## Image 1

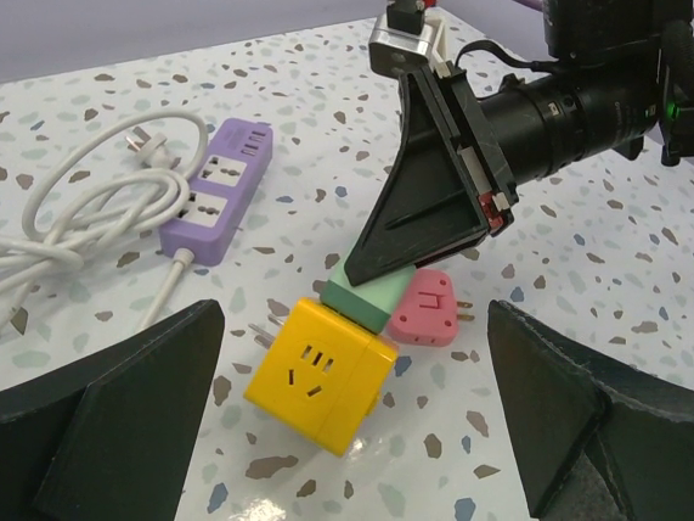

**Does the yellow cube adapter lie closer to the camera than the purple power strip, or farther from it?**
Closer

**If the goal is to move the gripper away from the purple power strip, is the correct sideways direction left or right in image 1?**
Right

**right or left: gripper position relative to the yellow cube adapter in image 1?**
Right

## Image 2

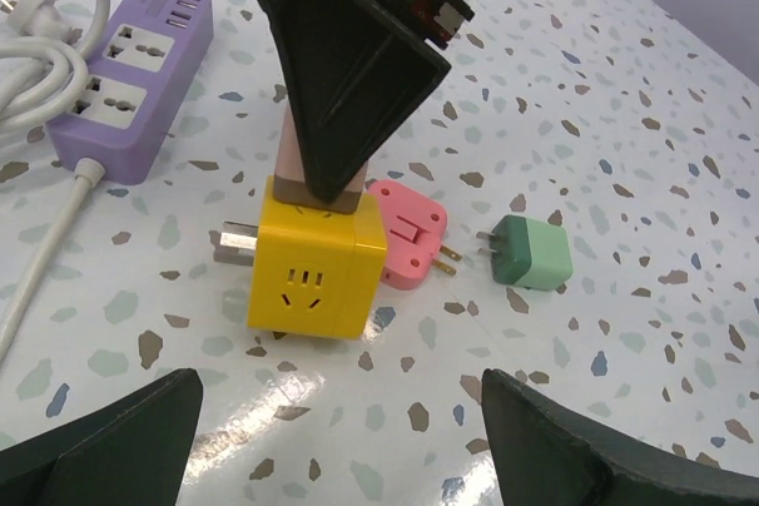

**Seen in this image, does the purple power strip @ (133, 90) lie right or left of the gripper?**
Left

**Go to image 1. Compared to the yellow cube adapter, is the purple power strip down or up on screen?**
Up

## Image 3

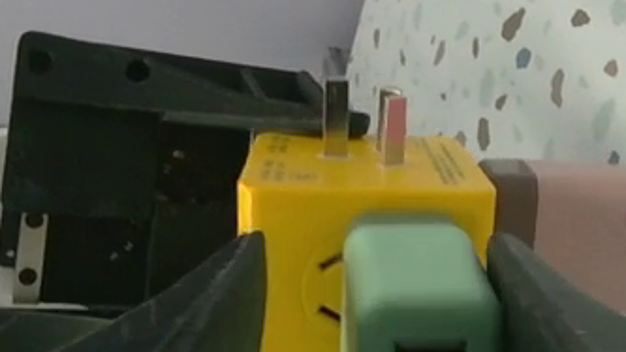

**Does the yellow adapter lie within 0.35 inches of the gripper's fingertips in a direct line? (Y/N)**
N

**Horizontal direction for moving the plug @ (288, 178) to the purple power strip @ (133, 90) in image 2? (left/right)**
Left

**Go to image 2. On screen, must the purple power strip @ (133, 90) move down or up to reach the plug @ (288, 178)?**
Down

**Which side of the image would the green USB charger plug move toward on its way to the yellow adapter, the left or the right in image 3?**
Left

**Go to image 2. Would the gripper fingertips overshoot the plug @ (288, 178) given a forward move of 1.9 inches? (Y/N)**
N

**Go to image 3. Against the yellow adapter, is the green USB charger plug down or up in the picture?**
Down

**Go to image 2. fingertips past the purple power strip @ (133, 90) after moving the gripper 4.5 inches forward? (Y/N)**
N

